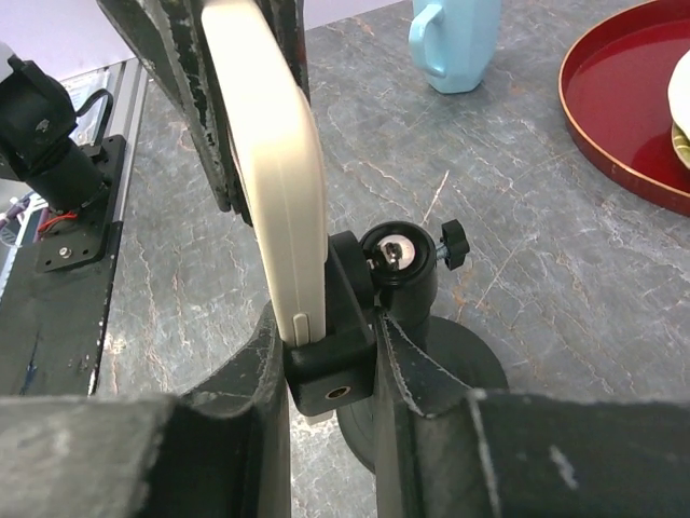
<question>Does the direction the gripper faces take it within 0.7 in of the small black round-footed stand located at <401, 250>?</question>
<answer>No.</answer>
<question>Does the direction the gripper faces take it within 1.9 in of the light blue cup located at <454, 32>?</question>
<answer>No.</answer>
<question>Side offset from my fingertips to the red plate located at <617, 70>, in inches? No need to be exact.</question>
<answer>11 right</answer>
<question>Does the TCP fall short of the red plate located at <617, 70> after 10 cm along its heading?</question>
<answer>Yes.</answer>
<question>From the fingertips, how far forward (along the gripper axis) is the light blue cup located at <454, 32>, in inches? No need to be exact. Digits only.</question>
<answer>13</answer>
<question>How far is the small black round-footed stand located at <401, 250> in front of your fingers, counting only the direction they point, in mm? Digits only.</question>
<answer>13</answer>
